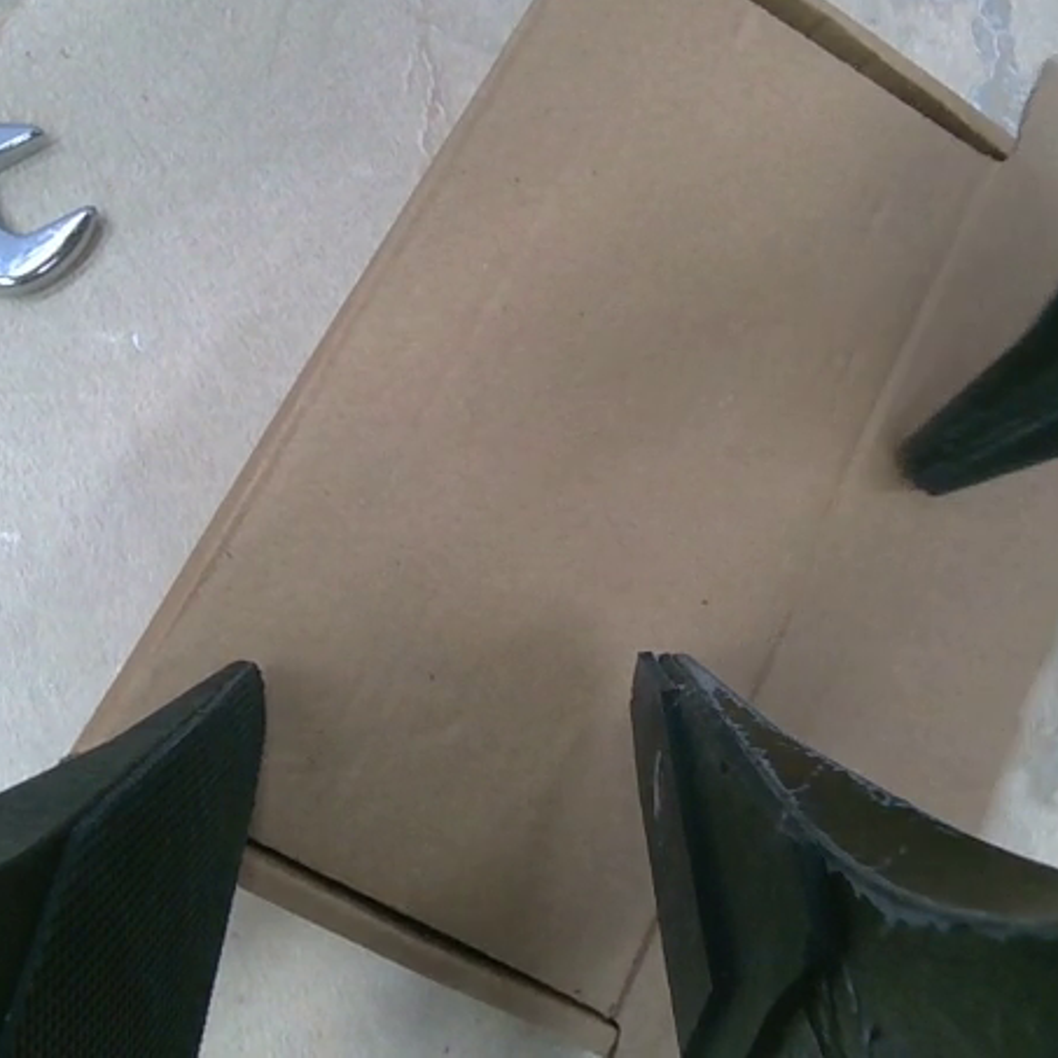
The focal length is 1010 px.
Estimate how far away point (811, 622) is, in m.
0.18
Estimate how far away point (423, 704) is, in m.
0.16
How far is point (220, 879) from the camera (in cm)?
12.6
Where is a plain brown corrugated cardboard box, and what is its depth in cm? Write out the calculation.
Pixel: (729, 241)
Edges: (415, 967), (947, 93)
Apparent size = sqrt((947 - 415)^2 + (967 - 93)^2) = 1023 px
Physical size: about 18.3 cm
Distance from the camera = focal length * physical size / apparent size = 1010 * 18.3 / 1023 = 18.1 cm
